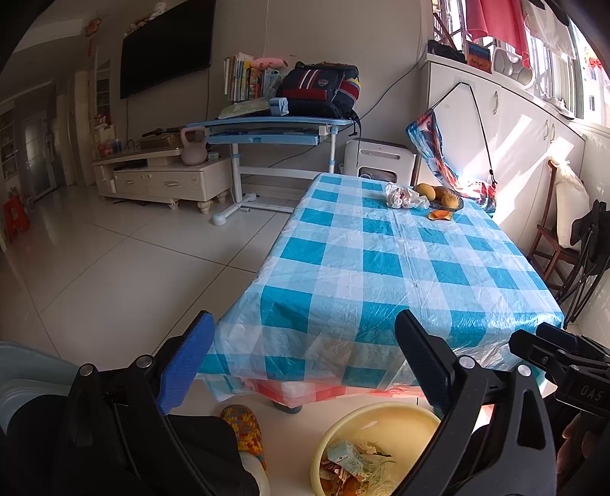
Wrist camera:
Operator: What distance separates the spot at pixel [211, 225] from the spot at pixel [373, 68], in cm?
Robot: Best guess: 131.7 cm.
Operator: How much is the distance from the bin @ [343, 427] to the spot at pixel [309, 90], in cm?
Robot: 105.3 cm
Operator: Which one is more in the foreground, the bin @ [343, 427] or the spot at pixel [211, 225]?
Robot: It's the bin @ [343, 427].
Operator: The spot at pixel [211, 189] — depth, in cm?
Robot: Depth: 133.6 cm.
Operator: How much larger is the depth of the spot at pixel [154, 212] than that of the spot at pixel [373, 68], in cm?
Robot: 43.3 cm farther.
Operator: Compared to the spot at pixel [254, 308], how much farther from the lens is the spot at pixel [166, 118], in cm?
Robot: About 124.3 cm.
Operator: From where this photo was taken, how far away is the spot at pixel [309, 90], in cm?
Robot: 80.2 cm.
